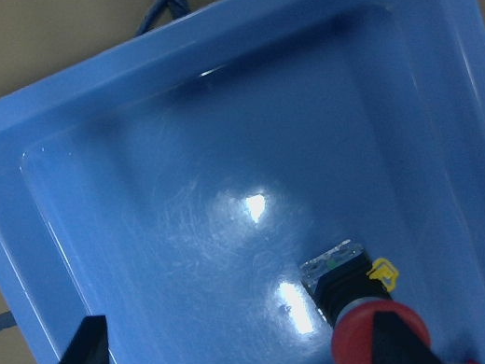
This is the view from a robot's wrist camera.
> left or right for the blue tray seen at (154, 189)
For the blue tray seen at (154, 189), it's left.
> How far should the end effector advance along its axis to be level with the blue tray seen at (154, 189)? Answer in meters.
About 0.083 m, forward only.
